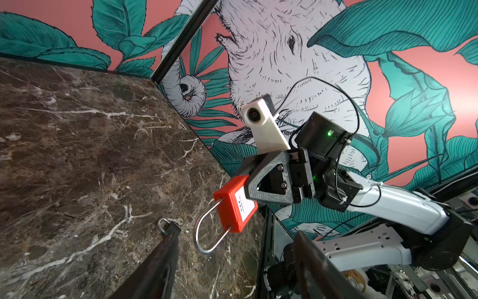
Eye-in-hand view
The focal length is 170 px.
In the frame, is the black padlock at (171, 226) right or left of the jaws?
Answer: left
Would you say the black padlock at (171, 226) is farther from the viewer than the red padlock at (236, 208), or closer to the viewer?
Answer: farther
